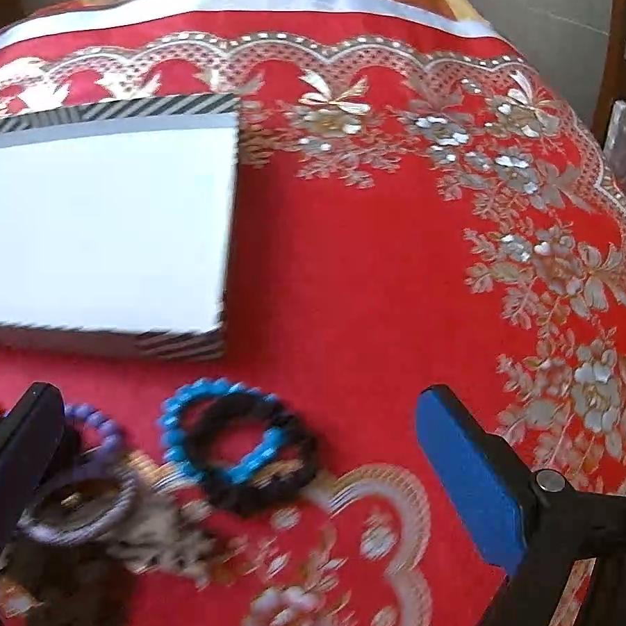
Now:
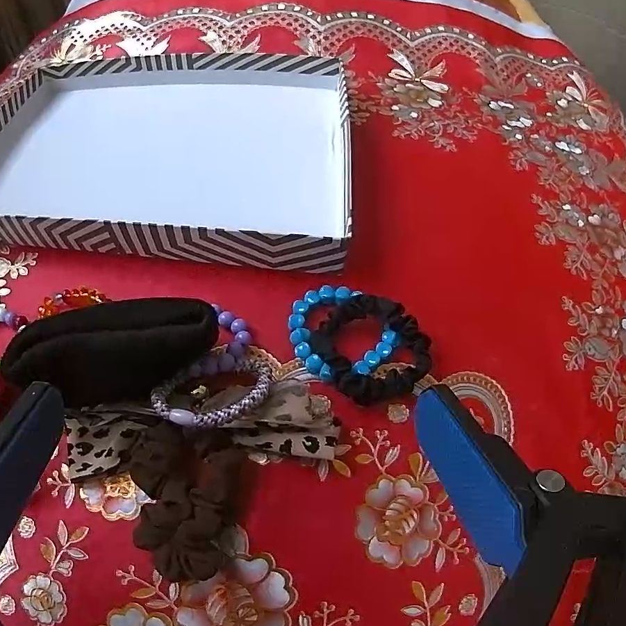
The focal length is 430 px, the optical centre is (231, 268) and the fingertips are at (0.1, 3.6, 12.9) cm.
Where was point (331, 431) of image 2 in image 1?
[202, 546]
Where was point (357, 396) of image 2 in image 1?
[231, 507]
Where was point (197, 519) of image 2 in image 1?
out of view
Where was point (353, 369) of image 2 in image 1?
[228, 476]
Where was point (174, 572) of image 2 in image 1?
out of view
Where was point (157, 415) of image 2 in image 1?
[23, 529]
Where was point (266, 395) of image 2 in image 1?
[129, 511]
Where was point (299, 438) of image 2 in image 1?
[168, 553]
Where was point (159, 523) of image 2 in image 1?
out of view
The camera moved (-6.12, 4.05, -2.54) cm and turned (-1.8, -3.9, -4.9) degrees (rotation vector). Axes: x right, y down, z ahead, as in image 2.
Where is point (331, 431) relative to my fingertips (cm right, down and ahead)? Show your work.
Same point in image 1: (202, 546)
Lens distortion: too large to triangulate
Depth by eye ≈ 19.5 cm
Right of the camera ≈ 4.9 cm
Down from the camera ≈ 8.0 cm
Offset = (right, down, depth) − fingertips = (4.9, 8.0, 19.5) − (0.1, 3.6, 12.9) = (4.8, 4.4, 6.6) cm
Between the fingers? no
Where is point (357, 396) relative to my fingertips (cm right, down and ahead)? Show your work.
Same point in image 1: (231, 507)
Lens distortion: too large to triangulate
Depth by eye ≈ 20.5 cm
Right of the camera ≈ 6.4 cm
Down from the camera ≈ 6.5 cm
Offset = (right, down, depth) − fingertips = (6.4, 6.5, 20.5) − (0.1, 3.6, 12.9) = (6.3, 2.9, 7.6) cm
Between the fingers? no
